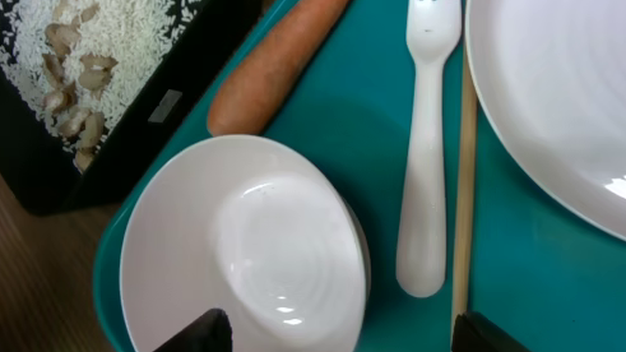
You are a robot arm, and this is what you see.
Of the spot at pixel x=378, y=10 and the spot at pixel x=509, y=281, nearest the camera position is the spot at pixel x=509, y=281.
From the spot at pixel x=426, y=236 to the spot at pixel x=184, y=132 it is 142 millimetres.
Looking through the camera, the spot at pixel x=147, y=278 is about 201 millimetres away.
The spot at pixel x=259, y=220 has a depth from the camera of 220 millimetres.
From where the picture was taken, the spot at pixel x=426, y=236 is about 178 millimetres away.
